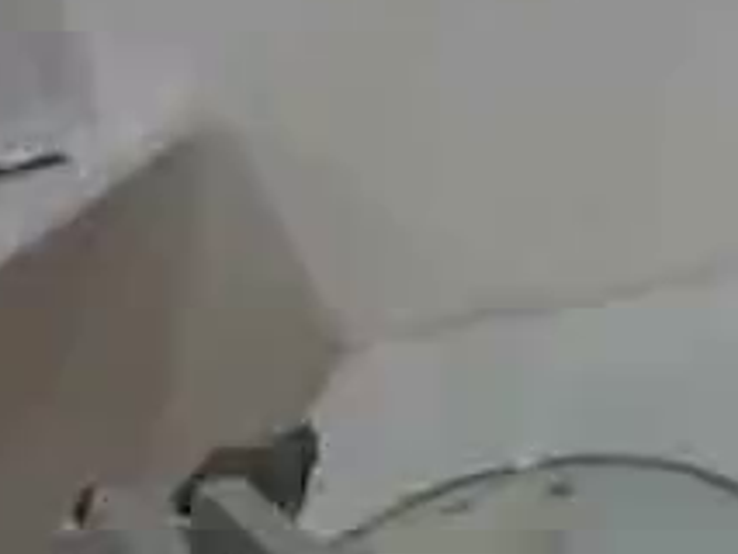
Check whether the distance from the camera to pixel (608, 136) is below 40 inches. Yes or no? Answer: Yes.
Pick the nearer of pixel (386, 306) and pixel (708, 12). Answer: pixel (708, 12)
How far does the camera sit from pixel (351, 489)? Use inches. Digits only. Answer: 27.2
